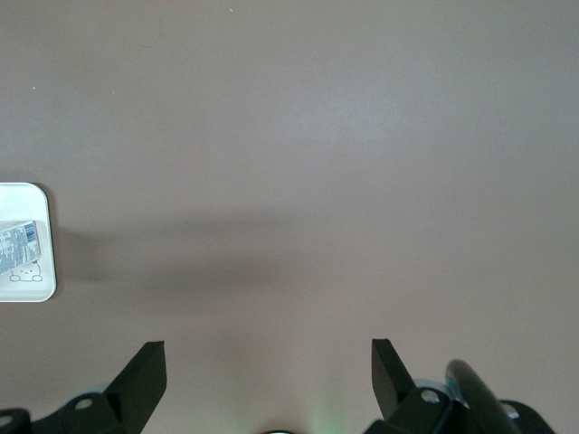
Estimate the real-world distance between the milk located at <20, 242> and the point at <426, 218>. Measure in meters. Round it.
About 0.70 meters
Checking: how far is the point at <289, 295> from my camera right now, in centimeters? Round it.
About 64 centimeters
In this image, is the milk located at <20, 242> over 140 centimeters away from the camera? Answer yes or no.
No
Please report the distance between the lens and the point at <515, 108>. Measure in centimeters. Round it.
About 58 centimeters
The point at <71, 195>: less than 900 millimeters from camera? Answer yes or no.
Yes
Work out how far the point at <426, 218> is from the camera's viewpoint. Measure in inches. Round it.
About 24 inches
